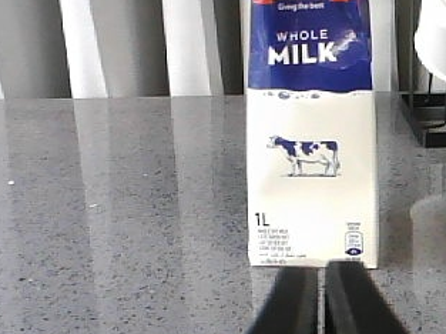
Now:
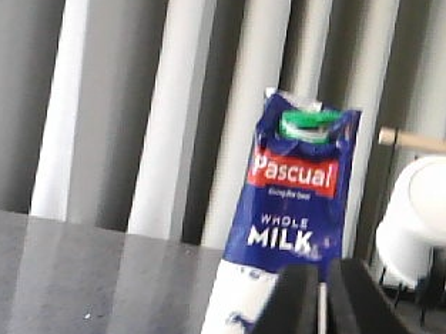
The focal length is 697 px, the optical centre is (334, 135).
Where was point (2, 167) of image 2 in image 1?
[33, 57]
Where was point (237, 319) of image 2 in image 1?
[277, 142]
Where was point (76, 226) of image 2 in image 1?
[119, 99]
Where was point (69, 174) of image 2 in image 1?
[98, 50]
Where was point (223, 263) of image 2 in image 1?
[249, 92]
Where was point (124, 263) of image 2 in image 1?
[173, 123]
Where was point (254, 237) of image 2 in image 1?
[274, 58]
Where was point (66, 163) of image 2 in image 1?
[92, 39]
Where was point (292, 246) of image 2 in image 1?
[316, 59]
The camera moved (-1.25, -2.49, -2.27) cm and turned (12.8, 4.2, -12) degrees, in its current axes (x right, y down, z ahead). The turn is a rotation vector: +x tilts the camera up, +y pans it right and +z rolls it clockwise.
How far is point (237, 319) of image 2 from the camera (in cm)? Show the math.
Same point in image 1: (277, 142)
Lens distortion: small
With the camera's turn undone = (277, 142) rotated by (-12.8, -4.2, 12) degrees = (206, 282)
Disparity in y = 282 - 319 = -37 px
Pixels from centre = 282 - 135 = 147 px
Depth = (focal length * move down - pixels from centre * move ahead) / disparity = (697 * (-2.49) - 147 * (-2.27)) / (-37) = (-1735.53 - (-333.69)) / (-37) = -1401.84 / (-37) = 37.9 cm
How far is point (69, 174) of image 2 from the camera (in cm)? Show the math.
Same point in image 1: (98, 50)
Lens distortion: small
With the camera's turn undone = (98, 50) rotated by (-12.8, -4.2, 12) degrees = (50, 152)
Disparity in y = 152 - 174 = -22 px
Pixels from centre = 152 - 135 = 17 px
Depth = (focal length * move down - pixels from centre * move ahead) / disparity = (697 * (-2.49) - 17 * (-2.27)) / (-22) = (-1735.53 - (-38.59)) / (-22) = -1696.94 / (-22) = 77.1 cm
